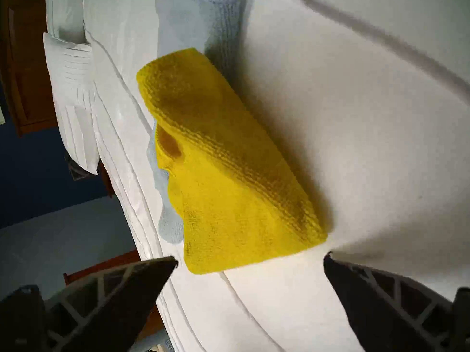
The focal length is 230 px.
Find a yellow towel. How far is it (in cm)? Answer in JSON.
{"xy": [268, 226], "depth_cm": 12.2}
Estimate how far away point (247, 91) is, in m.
0.14
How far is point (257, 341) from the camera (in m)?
0.22
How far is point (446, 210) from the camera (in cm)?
7.7
